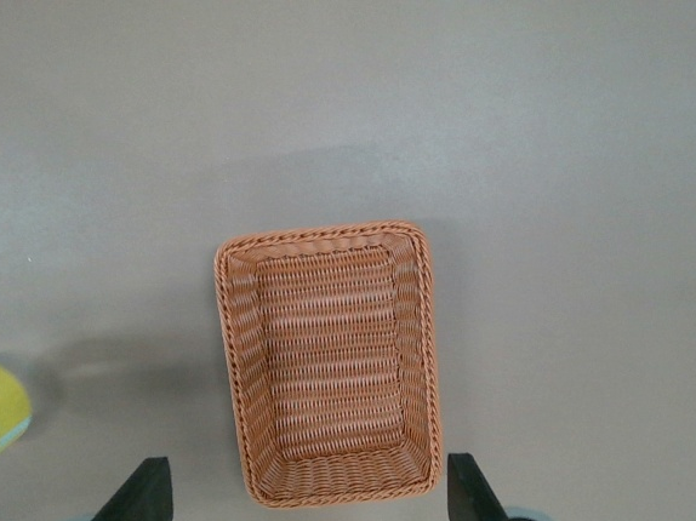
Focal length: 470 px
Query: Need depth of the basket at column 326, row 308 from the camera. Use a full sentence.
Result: The basket has a depth from the camera of 59.6 cm.
